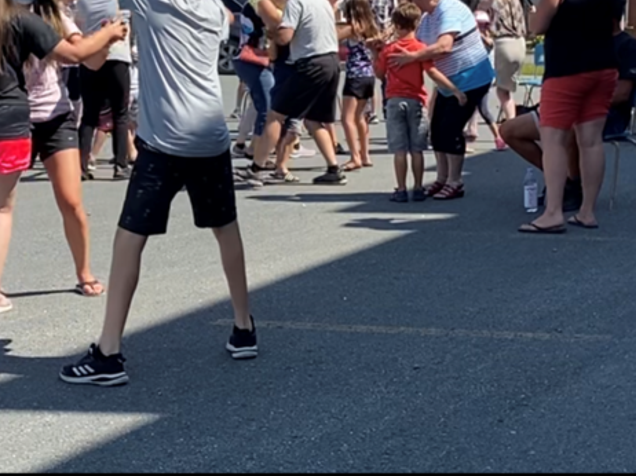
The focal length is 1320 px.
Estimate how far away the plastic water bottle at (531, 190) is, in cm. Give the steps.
Endpoints: (530, 166), (530, 213)
Actual size ~ 35.6 cm
Size in the image = 213 - 166 = 47 px
Distance = focal length * actual size / size in the image = 1320 * 35.6 / 47 = 999.8 cm
